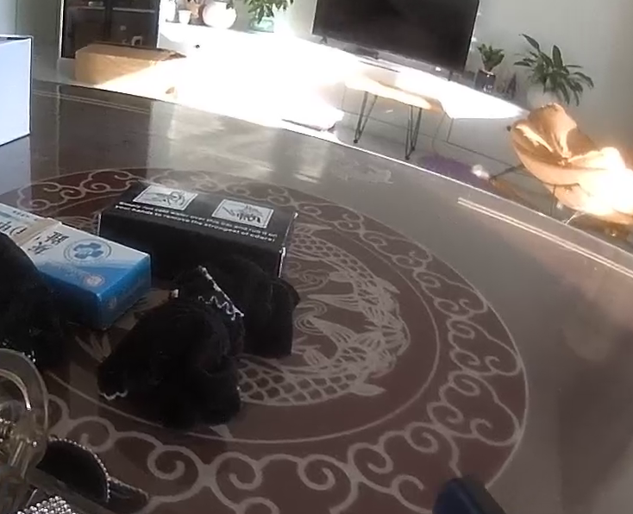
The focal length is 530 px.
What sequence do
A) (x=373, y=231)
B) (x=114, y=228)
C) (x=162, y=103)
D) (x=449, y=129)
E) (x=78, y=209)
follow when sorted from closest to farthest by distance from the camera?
(x=114, y=228)
(x=78, y=209)
(x=373, y=231)
(x=162, y=103)
(x=449, y=129)

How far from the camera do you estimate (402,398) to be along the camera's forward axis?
0.236 meters

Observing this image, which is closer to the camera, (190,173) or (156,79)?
(190,173)

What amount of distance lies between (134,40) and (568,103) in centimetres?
258.7

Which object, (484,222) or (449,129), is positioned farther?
(449,129)

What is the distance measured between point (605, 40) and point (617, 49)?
0.073 m

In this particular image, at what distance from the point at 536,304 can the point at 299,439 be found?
232 mm

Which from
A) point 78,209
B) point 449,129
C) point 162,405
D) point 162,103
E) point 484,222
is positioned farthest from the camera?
point 449,129

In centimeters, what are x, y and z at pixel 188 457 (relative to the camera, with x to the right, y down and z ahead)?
(-4.5, 7.2, 17.8)

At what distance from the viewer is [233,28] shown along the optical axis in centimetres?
294.4

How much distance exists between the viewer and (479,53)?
104.05 inches

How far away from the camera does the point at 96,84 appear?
282.3 centimetres

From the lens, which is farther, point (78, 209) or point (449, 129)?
point (449, 129)

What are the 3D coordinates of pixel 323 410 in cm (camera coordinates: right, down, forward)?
(0.4, 6.4, 21.7)

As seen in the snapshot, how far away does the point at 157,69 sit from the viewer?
2.699 m

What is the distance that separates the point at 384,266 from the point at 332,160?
212mm

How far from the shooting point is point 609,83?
2.413 m

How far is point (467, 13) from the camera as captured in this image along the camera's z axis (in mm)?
2561

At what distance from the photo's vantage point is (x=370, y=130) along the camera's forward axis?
2.768 m

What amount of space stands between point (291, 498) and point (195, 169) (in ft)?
1.052

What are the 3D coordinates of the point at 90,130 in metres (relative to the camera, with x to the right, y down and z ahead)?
(-0.220, -0.132, 0.488)

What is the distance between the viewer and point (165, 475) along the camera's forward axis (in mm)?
168

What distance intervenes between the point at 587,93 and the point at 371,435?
2860 millimetres
